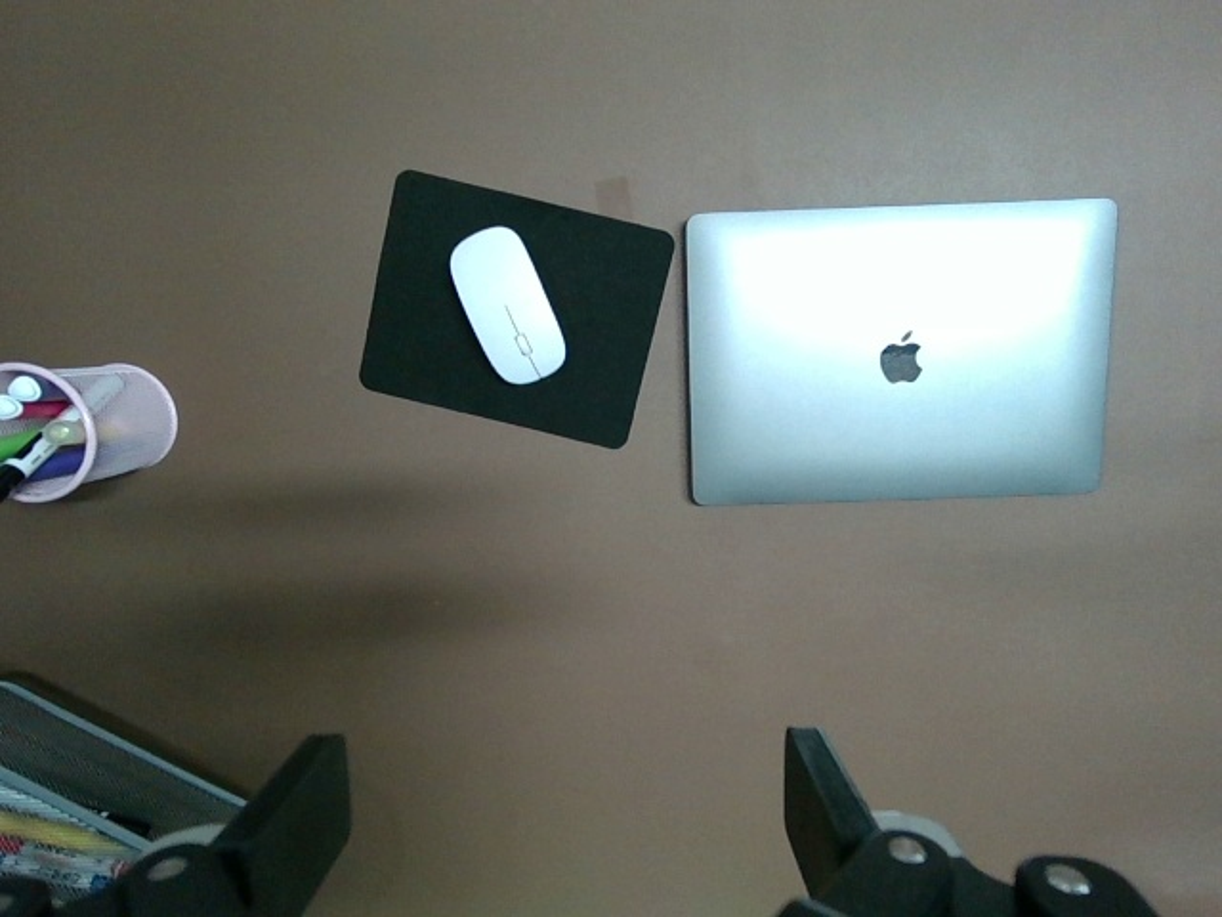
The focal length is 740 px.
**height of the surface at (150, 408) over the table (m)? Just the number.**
0.024

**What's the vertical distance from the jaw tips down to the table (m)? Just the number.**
0.398

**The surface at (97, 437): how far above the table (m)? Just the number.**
0.088

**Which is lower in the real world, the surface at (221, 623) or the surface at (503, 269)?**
surface at (221, 623)

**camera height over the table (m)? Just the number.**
0.550

